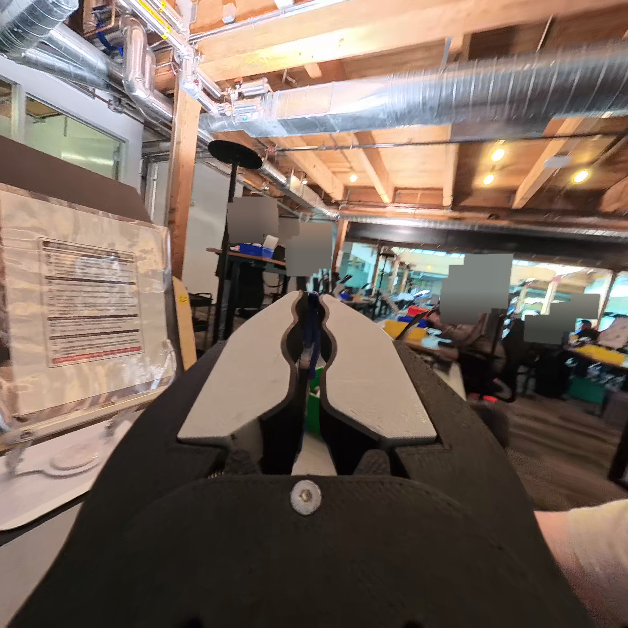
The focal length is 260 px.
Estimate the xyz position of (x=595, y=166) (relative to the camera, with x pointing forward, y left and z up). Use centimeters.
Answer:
(389.4, -415.4, 217.8)

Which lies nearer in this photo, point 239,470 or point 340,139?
point 239,470

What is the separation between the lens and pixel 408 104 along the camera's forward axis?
215.7 centimetres

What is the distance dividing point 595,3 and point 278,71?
9.035 feet

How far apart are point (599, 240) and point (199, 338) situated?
698.5 cm

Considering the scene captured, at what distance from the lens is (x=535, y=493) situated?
167.7 centimetres

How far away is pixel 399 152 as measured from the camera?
14.883ft

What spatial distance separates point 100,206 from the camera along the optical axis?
434mm

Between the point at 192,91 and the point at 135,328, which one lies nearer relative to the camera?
the point at 135,328

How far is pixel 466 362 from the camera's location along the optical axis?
2.076 metres

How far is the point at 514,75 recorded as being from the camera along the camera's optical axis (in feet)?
5.934

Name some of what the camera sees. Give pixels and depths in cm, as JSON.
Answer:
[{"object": "taped paper sheet", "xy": [91, 302], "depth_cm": 40.4}, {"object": "pen", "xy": [310, 326], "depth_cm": 13.0}, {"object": "white table", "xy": [40, 489], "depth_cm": 39.2}]

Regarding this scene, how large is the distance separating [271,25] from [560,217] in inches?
221.40

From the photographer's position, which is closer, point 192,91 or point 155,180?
point 192,91

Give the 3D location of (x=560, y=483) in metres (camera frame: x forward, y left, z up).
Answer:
(1.814, -1.695, -1.170)

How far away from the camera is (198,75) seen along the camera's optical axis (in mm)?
2528

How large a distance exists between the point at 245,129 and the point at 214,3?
37.54 inches

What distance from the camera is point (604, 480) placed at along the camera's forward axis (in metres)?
1.948
